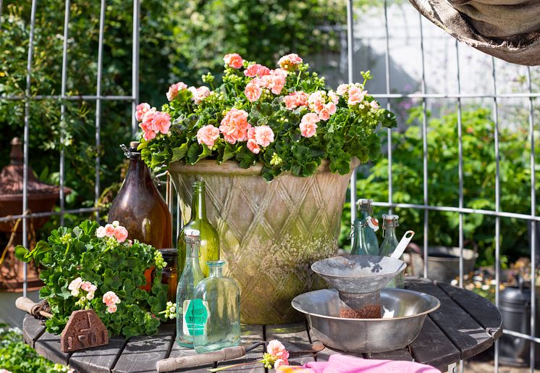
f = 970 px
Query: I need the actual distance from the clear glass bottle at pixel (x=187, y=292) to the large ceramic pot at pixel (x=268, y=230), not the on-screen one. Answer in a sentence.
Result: The distance is about 25 cm.
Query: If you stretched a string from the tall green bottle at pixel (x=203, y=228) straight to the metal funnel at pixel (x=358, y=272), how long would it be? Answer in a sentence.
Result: I'd say 36 cm.
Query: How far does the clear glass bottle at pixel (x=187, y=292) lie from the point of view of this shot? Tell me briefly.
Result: Depth: 207 cm.
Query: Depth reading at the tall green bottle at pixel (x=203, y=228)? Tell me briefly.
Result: About 217 cm.
